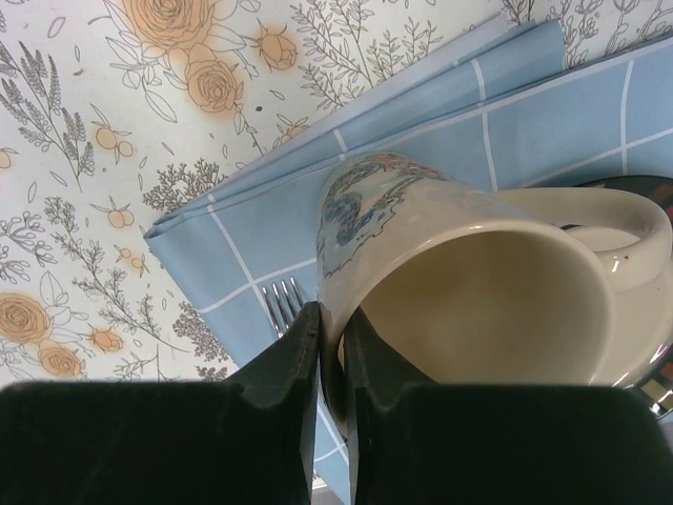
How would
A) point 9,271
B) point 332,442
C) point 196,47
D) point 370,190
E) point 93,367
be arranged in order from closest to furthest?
point 370,190 → point 196,47 → point 9,271 → point 93,367 → point 332,442

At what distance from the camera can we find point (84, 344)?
11.19 inches

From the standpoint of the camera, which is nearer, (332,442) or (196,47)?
(196,47)

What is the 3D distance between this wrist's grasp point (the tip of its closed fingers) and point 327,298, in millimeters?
21

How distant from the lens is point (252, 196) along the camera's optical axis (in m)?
0.241

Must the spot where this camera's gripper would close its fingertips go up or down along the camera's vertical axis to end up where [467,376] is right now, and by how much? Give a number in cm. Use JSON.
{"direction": "down", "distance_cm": 2.9}

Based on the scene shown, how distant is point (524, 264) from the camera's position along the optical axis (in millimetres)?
160

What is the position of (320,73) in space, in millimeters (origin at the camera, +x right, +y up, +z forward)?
(-9, 99, 222)

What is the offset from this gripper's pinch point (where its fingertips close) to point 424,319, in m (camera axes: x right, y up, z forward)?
(0.042, -0.010, 0.044)

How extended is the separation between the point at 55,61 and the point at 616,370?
415mm

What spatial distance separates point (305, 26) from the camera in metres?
0.212

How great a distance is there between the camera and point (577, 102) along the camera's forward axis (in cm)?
23.2

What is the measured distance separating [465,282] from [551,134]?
11.7 cm

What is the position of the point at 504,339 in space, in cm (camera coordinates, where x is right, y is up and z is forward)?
(6.8, -3.4, 16.8)

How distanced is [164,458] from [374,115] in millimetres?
223

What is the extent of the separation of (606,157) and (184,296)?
0.920ft

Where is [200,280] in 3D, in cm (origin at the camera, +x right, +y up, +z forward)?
(-8.3, -1.4, 25.2)

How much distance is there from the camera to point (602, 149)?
247mm

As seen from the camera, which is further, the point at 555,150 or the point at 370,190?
the point at 555,150

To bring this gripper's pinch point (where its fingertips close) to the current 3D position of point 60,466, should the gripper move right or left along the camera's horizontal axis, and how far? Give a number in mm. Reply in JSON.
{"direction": "left", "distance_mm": 19}

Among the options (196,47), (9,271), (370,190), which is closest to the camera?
(370,190)

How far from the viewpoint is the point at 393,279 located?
0.681 feet

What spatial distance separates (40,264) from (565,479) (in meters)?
0.305

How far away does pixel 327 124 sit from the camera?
232 millimetres

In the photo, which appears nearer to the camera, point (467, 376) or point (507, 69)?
point (467, 376)

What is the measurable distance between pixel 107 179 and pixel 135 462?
0.807 ft

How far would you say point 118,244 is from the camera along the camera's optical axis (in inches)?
10.03
